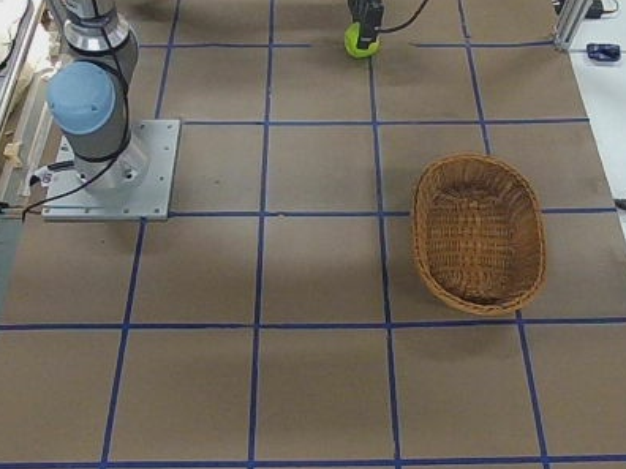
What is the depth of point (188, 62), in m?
1.393
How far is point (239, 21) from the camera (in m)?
1.467
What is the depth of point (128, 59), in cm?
111.9
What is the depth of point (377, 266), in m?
1.122
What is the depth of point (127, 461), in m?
0.952
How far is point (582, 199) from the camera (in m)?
1.193
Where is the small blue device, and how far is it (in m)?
(601, 52), 1.494 m
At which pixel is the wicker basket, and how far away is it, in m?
(479, 231), 1.140 m
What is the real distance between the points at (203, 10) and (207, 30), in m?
0.082
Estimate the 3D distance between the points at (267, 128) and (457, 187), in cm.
43.4
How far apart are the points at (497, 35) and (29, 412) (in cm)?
130.9
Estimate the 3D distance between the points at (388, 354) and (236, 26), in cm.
91.6
